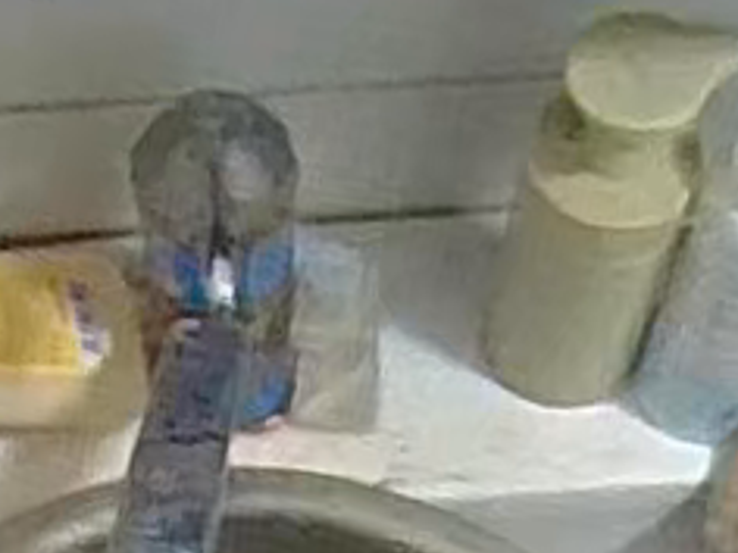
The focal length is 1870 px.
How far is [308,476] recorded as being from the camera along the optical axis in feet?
2.019

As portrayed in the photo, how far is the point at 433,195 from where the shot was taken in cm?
66.0

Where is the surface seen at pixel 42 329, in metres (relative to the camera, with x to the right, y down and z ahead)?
(-0.105, 0.017, 0.597)

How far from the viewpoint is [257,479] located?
24.16 inches

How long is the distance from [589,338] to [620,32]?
0.409 feet

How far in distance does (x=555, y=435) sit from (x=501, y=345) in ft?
0.117

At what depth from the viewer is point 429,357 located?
2.152 ft

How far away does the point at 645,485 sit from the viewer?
2.061 ft

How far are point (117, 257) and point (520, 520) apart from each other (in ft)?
0.529

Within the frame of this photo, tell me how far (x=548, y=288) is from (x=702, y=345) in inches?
1.97

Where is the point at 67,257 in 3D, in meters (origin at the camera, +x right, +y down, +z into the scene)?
(-0.101, -0.006, 0.620)

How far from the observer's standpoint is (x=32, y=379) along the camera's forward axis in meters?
0.592

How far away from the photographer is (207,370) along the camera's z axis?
0.541 meters

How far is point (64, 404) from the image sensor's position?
602 millimetres

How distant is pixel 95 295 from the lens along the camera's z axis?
2.022 feet

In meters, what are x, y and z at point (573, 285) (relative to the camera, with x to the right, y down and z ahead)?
(0.064, 0.003, 0.593)
